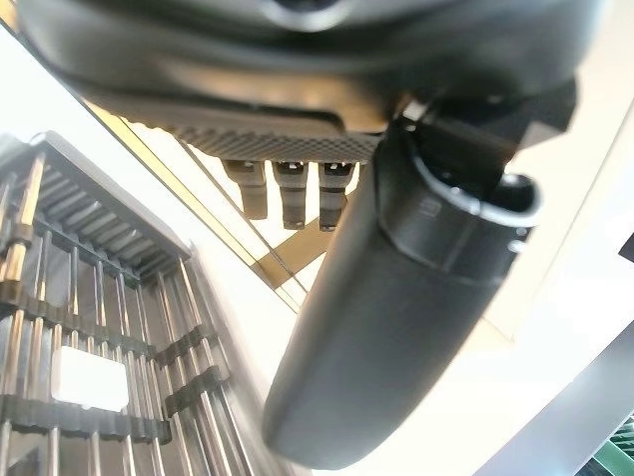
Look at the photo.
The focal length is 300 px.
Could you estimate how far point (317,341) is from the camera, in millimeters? Approx. 68 mm.
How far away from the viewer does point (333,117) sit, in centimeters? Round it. Approx. 6 cm.
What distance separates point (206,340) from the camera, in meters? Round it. Approx. 0.37 m.
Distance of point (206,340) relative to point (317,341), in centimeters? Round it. Approx. 34 cm.
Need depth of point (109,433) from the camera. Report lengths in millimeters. Approx. 238 mm.
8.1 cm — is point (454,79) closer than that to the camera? Yes.
